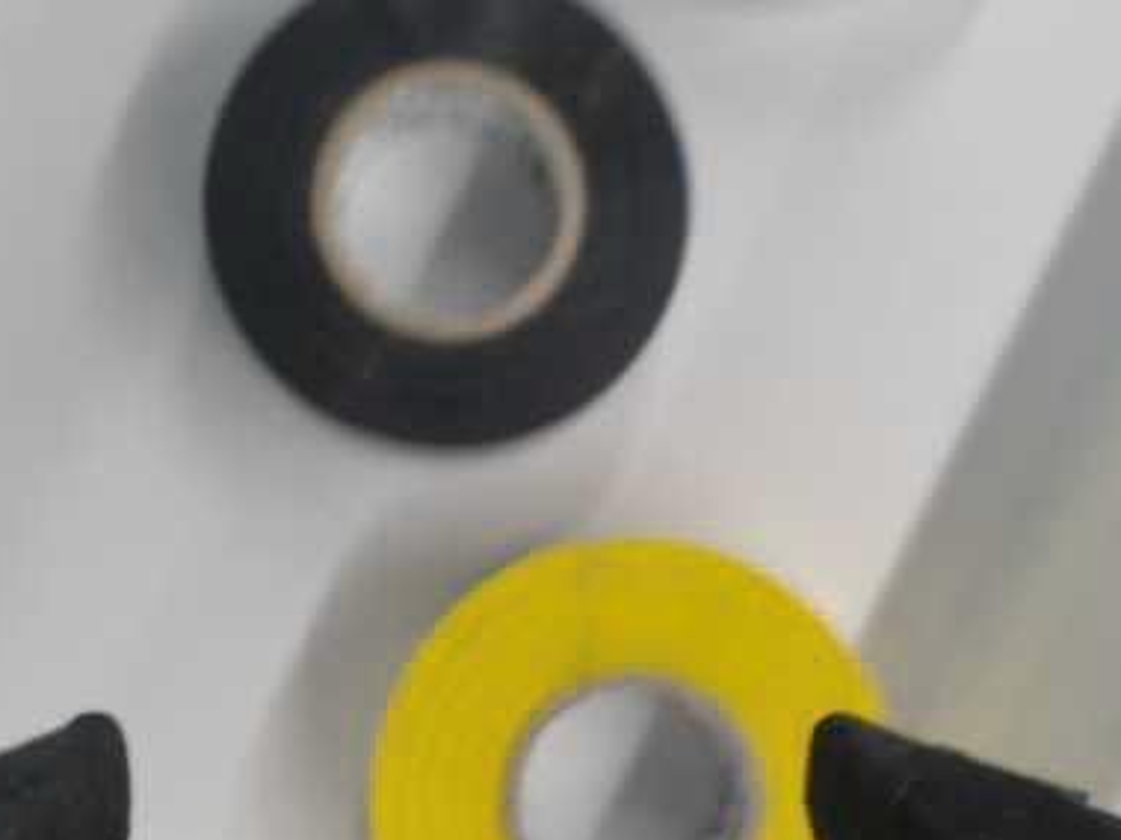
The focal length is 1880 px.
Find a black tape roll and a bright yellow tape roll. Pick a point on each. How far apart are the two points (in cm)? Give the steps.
Black tape roll: pixel (380, 377), depth ≈ 26.2 cm
Bright yellow tape roll: pixel (578, 619), depth ≈ 26.8 cm
Difference in the image plane ≈ 4.4 cm
Depth difference = 26.8 - 26.2 = 0.6 cm
Straight-line distance = √(difference in the image plane² + depth difference²) = √(4.4² + 0.6²) = 4.4 cm
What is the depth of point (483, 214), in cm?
27.0
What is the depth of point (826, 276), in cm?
28.4
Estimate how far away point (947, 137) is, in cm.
28.3
